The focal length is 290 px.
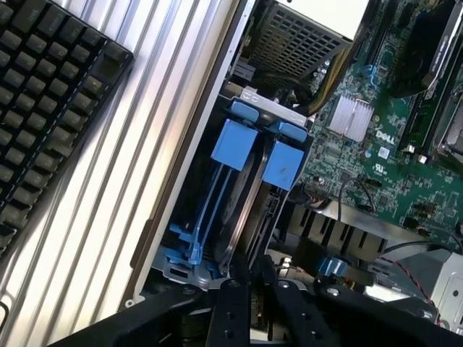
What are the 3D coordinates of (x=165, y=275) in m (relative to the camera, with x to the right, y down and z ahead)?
(-0.041, 0.061, 0.177)

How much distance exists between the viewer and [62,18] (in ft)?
0.879

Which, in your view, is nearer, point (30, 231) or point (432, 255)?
point (432, 255)

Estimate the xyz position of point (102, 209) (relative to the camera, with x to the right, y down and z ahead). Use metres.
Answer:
(-0.145, 0.037, 0.318)

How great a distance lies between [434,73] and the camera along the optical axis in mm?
269

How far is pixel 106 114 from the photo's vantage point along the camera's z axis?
0.312 meters

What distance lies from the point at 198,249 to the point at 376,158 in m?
0.252

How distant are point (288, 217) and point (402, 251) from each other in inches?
7.99

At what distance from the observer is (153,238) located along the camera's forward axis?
15.4 centimetres

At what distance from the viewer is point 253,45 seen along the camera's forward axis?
0.199 meters

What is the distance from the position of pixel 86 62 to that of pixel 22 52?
0.056 meters

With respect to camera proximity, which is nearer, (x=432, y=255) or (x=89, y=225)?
(x=432, y=255)

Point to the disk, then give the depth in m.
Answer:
(242, 209), 0.184 m

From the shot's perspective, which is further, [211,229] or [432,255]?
[432,255]

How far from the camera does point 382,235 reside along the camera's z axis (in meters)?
0.360

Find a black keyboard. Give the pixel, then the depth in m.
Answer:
[50, 93], 0.272 m

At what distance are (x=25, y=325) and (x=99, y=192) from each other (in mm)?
167

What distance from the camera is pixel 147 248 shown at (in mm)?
156

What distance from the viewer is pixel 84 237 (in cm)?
31.8
